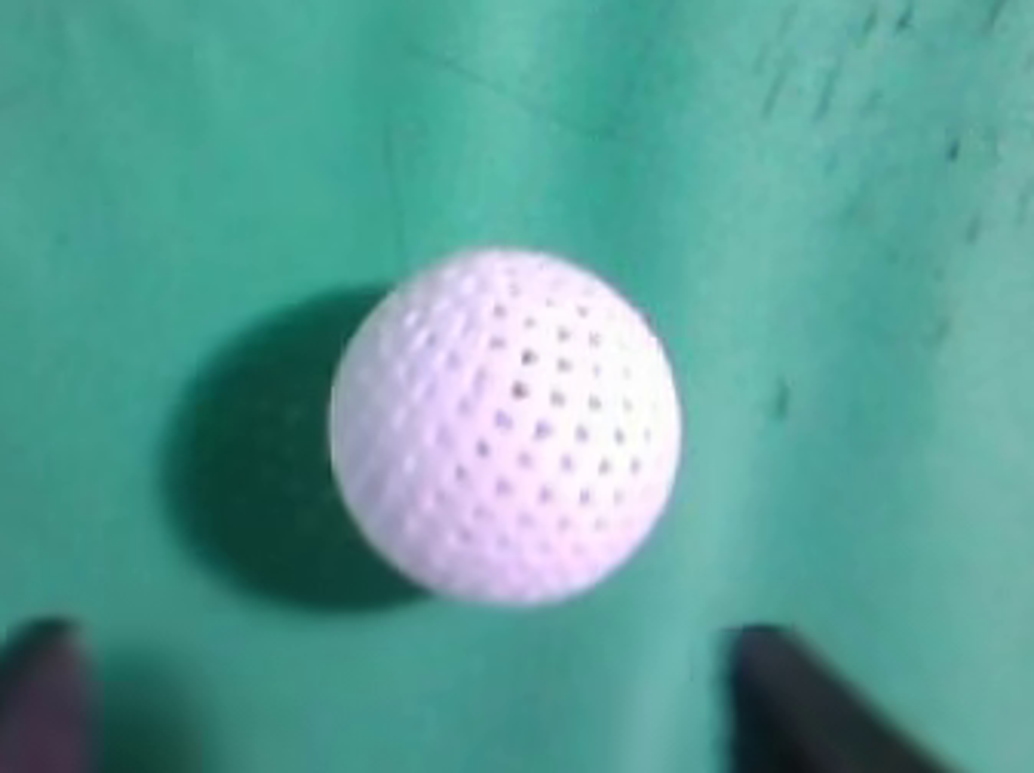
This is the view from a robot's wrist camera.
the ball, width
=> 38 millimetres
Tell me the distance between the camera and the ball.
=> 153 millimetres
